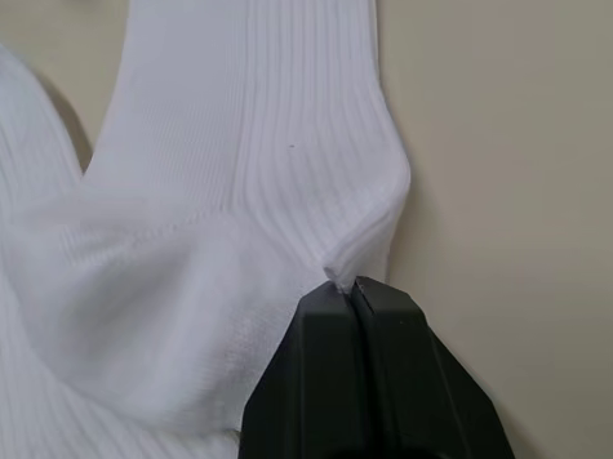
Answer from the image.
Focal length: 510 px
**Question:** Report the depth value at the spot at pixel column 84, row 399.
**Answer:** About 9.8cm

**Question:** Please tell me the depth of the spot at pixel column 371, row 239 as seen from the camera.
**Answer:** About 10.3cm

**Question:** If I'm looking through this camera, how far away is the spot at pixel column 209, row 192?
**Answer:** About 12.0cm

